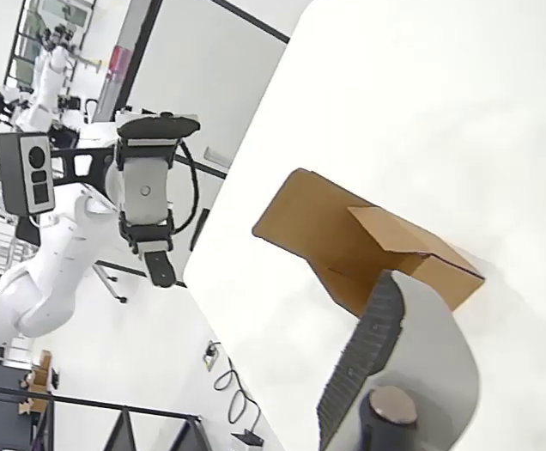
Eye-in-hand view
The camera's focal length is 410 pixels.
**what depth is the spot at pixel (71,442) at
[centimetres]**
Estimated at 306 cm.

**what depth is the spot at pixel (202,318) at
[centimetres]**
Approximately 215 cm.

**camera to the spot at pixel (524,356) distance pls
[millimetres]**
Approximately 357 mm.

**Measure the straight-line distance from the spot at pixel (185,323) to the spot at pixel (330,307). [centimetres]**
Straight line: 190 cm.

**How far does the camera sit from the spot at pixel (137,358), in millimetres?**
I'd estimate 2686 mm.

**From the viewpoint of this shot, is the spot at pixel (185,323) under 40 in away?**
no

